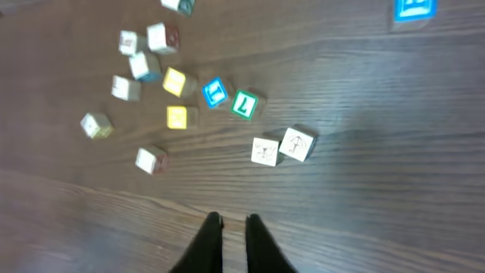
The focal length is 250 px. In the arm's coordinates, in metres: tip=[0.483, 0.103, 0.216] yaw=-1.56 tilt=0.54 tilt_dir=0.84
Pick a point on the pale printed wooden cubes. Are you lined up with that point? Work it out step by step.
Pale printed wooden cubes: at (298, 144)
Spot straight below the gripper: (314, 153)
Offset right in the picture ≈ -0.014 m
Offset up in the picture ≈ 0.013 m
Picture right, in the arm's axes = (cos(yaw), sin(yaw)) = (cos(-1.56), sin(-1.56)) = (0.011, -1.000)
Picture up, in the arm's axes = (-sin(yaw), cos(yaw)) = (1.000, 0.011)
Move = offset right × picture right + offset up × picture up = -0.014 × (0.011, -1.000) + 0.013 × (1.000, 0.011) = (0.013, 0.014) m
Goal = tip + move = (0.483, 0.103) + (0.013, 0.014) = (0.496, 0.117) m
Distance to move = √(0.013² + 0.014²) = 0.019 m
Lined up (within 0.02 m)? 0.019 < 0.02, so yes
